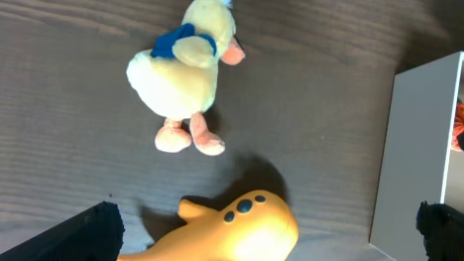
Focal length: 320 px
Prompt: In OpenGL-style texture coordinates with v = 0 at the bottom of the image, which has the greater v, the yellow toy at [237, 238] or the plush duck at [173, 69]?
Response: the plush duck

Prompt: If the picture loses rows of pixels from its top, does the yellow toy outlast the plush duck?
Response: yes

